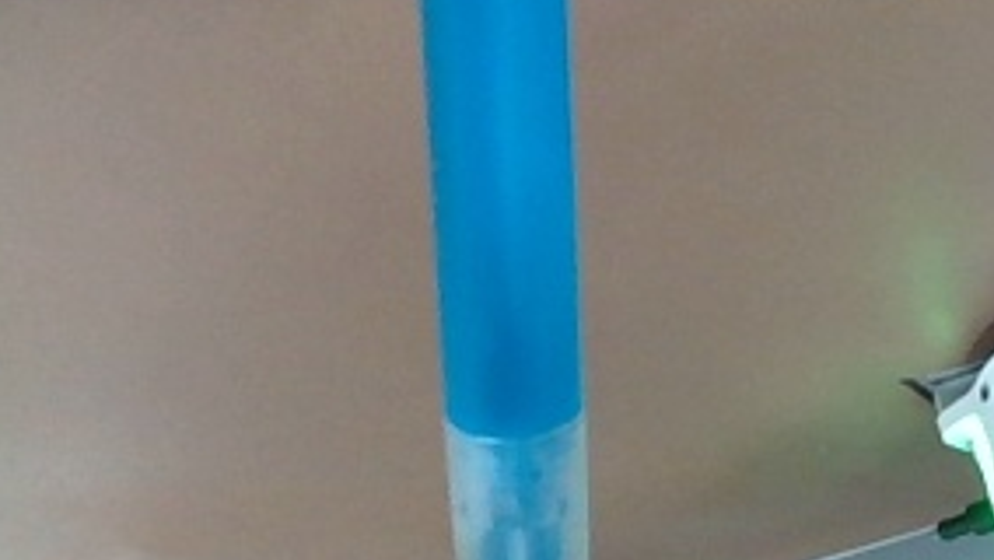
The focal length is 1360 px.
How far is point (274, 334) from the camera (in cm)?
49.4
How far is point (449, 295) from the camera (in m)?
0.138
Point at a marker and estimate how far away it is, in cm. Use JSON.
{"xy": [484, 33], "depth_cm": 12.8}
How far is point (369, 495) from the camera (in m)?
0.635
